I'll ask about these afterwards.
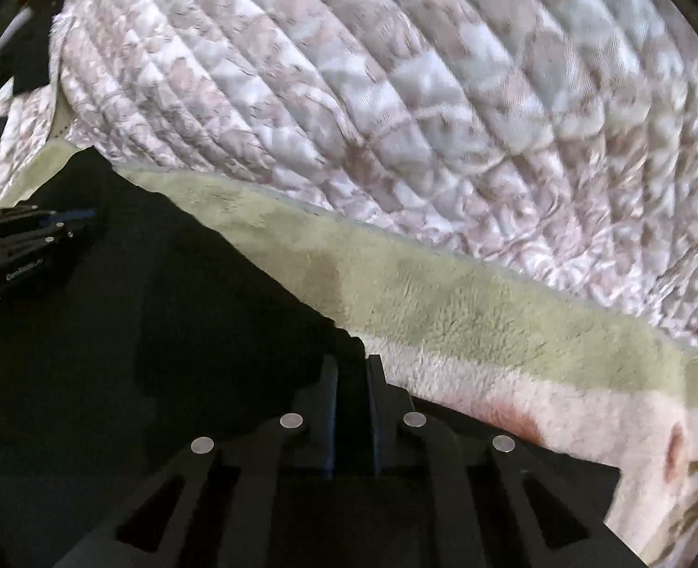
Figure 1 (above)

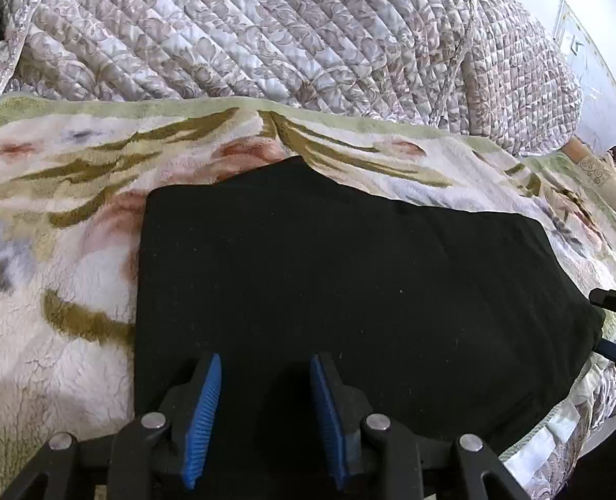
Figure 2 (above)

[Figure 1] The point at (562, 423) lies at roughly 4.2in from the camera.
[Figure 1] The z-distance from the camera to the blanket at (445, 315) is 5.7in.
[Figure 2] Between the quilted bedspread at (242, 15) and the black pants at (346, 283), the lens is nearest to the black pants.
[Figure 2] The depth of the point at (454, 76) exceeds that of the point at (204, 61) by 5.7in.
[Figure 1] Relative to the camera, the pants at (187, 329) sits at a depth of 4.9in.
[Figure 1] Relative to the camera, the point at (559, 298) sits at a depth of 5.9in.
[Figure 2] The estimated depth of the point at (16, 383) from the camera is 3.2in.
